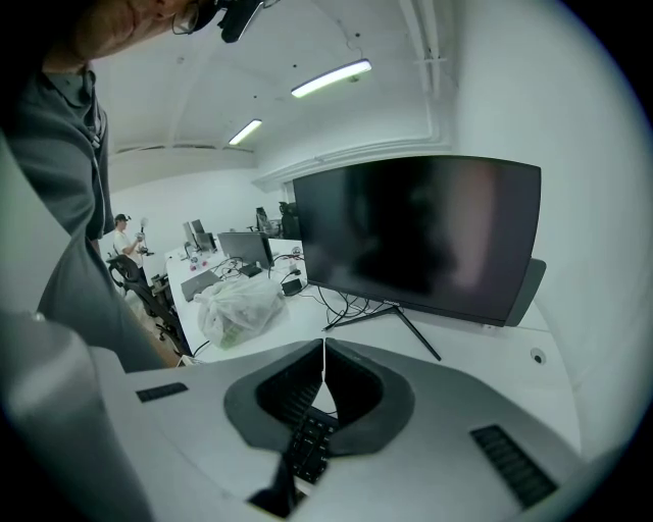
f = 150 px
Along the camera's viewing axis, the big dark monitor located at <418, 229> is 12 in out.
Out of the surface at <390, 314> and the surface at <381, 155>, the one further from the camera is the surface at <381, 155>.
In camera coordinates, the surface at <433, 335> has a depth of 15 in.
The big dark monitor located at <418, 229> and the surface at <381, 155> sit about 127 in from each other.
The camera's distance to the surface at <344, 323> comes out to 19 in.
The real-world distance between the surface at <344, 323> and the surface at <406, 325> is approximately 8 in.
